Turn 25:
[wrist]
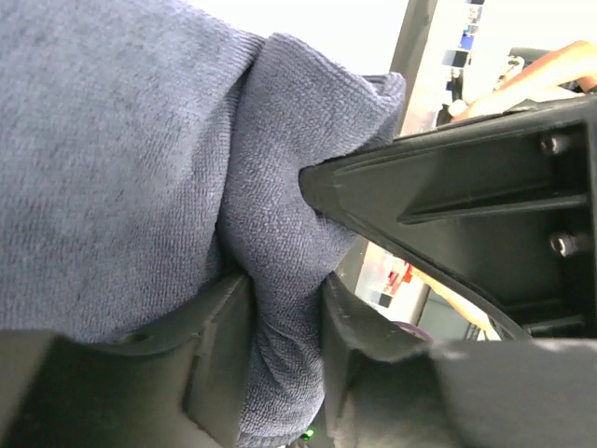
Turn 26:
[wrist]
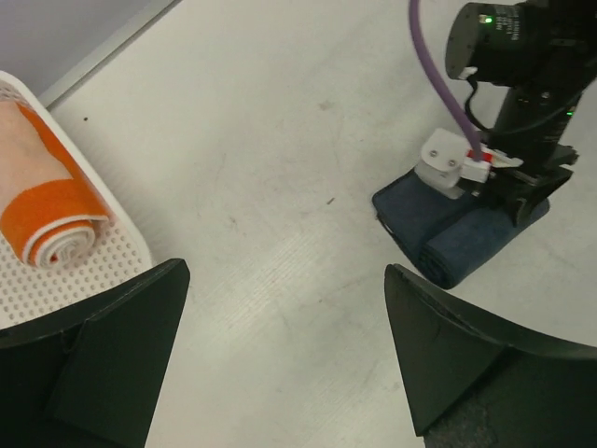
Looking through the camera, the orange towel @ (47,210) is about 37.4 centimeters away.
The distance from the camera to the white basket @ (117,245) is 44.9 centimeters.
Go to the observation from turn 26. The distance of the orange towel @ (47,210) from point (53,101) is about 20.9 centimeters.
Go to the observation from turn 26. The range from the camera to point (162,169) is 47.1 centimeters.
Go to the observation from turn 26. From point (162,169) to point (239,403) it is 30.2 centimeters.
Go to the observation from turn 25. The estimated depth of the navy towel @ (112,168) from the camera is 8.4 centimeters.
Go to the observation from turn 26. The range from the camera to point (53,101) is 49.4 centimeters.
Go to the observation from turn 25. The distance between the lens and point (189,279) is 11.8 centimeters.
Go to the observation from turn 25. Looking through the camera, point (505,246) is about 11.4 centimeters away.
